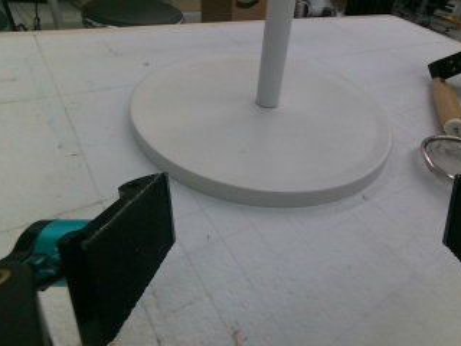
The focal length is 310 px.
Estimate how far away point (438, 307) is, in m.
0.159
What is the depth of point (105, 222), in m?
0.064
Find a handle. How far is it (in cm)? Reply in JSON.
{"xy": [450, 114], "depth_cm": 28.9}
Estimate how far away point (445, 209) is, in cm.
21.5
